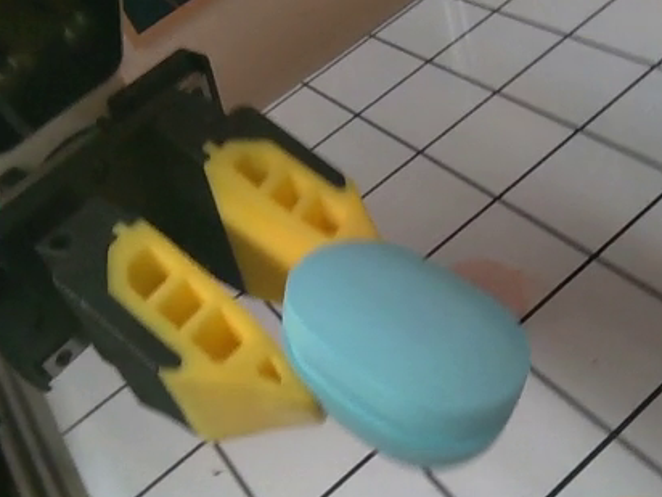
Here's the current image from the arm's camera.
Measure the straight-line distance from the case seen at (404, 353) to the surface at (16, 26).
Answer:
They're about 4.4 in apart.
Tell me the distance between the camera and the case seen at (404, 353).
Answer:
About 5.0 in.
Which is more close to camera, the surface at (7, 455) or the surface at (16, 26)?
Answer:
Should be the surface at (16, 26).
